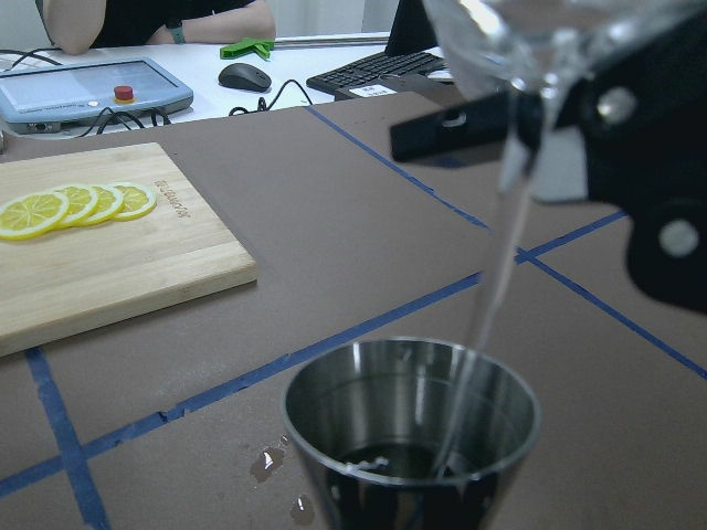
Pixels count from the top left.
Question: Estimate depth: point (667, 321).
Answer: 43 cm

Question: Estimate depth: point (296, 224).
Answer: 48 cm

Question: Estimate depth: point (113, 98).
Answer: 84 cm

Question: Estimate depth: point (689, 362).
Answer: 39 cm

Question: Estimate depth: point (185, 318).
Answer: 37 cm

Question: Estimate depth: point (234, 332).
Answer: 36 cm

